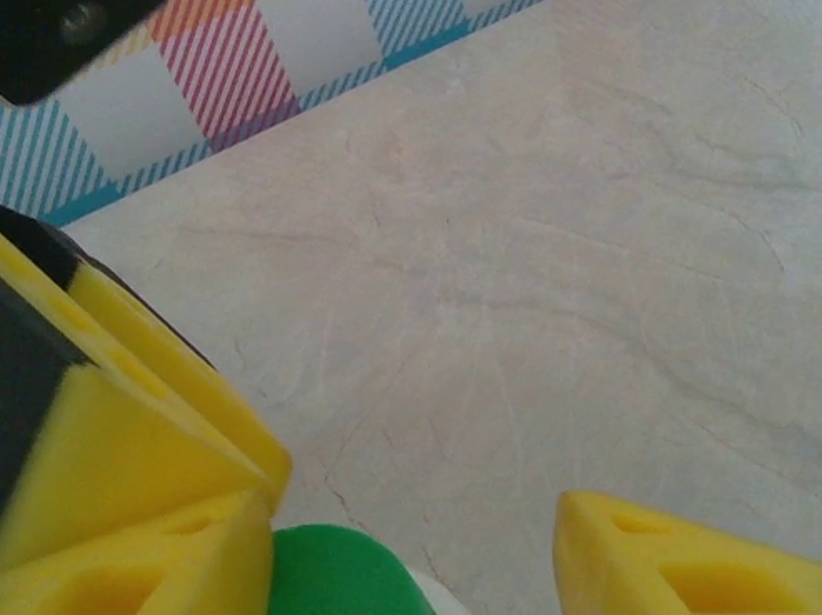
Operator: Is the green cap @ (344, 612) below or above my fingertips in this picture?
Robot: below
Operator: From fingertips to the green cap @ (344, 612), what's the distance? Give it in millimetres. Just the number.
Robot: 14
